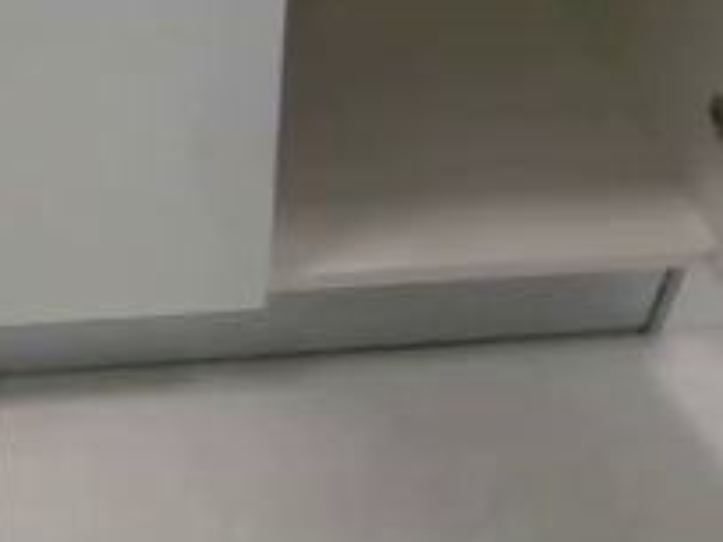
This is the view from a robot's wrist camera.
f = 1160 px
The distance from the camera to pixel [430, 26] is 103.6 centimeters.
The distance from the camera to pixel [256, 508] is 83.1 centimeters.
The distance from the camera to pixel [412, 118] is 95.7 centimeters.
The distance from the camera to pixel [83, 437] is 85.1 centimeters.
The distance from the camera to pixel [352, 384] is 91.3 centimeters.
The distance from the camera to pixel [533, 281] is 94.4 centimeters.
